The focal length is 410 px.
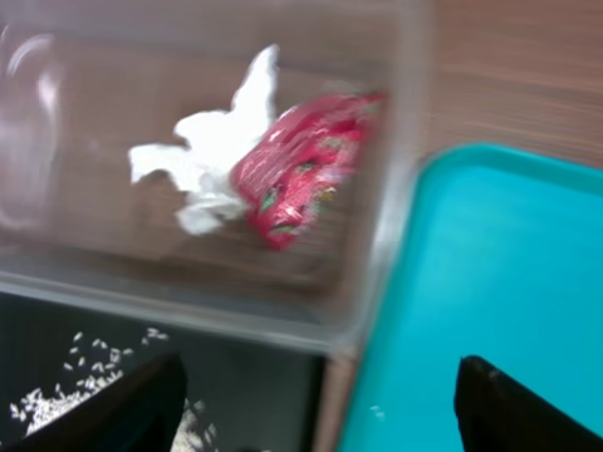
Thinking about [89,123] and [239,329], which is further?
[89,123]

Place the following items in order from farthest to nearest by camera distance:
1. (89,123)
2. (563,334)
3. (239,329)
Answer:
(89,123) → (563,334) → (239,329)

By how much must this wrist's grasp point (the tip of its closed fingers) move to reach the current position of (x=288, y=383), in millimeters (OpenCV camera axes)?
(-13, 80, 200)

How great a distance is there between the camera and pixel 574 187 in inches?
10.76

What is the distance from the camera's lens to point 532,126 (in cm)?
28.0

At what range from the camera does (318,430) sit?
0.964 feet

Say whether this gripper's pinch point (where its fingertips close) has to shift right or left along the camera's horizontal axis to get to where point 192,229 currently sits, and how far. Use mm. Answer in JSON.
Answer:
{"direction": "left", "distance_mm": 79}

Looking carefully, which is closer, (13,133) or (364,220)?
(364,220)

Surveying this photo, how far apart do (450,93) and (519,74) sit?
50 millimetres

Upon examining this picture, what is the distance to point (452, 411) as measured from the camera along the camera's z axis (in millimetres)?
283

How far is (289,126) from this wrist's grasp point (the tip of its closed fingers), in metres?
0.17

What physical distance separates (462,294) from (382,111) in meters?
0.14

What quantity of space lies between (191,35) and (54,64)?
0.12m

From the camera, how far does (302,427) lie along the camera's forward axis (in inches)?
11.56

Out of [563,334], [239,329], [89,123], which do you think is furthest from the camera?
[89,123]

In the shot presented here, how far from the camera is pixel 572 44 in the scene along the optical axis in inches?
10.94

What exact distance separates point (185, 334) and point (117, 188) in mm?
119

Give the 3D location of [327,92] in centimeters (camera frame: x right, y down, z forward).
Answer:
(1.9, -9.6, 29.4)

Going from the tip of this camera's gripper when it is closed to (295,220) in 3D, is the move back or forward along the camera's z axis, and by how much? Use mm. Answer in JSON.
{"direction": "forward", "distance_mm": 149}

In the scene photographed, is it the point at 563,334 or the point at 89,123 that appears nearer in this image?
the point at 563,334

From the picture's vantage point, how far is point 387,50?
288mm

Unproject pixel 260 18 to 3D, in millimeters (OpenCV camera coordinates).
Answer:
(-24, -124, 245)

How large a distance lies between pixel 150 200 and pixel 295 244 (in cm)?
11.3

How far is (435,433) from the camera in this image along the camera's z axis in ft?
0.93

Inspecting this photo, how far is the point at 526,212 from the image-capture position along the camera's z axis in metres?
0.28

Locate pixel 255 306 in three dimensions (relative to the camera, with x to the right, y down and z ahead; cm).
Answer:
(-3.2, 5.7, 28.7)

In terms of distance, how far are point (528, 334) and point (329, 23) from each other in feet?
0.81
